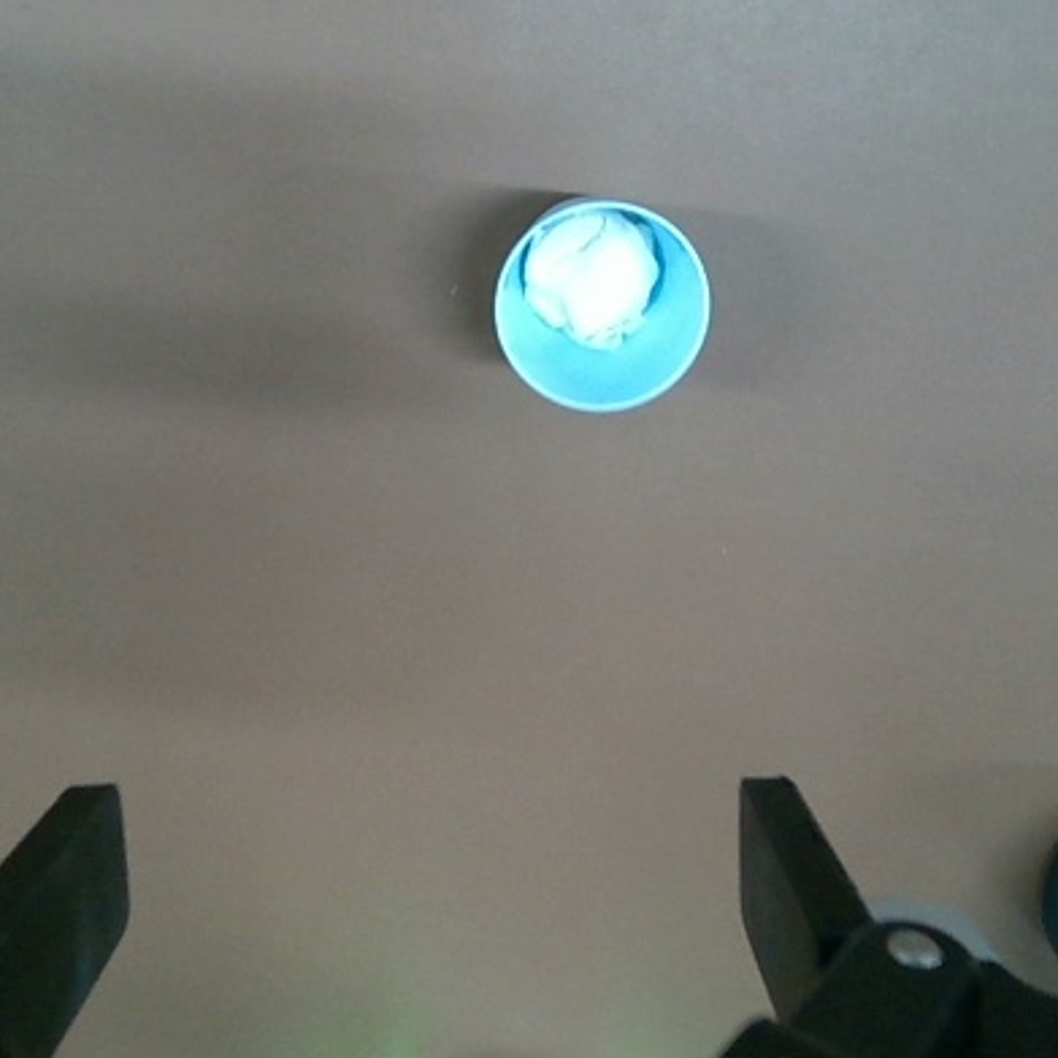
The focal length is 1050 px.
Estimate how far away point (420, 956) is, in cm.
58.4
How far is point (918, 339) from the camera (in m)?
0.46
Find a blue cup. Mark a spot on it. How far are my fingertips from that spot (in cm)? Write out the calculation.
Where the fingertips would meet: pixel (435, 794), depth ~ 16.4 cm
Blue cup: pixel (585, 380), depth ~ 42.3 cm
Ahead = object depth - fingertip depth = 42.3 - 16.4 = 25.9 cm
Right of the fingertips ~ 4.3 cm
Down from the fingertips ~ -7.3 cm
Straight-line distance = sqrt(ahead**2 + right**2 + down**2) = sqrt(25.9**2 + 4.3**2 + (-7.3)**2) = 27.3 cm
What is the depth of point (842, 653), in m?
0.51
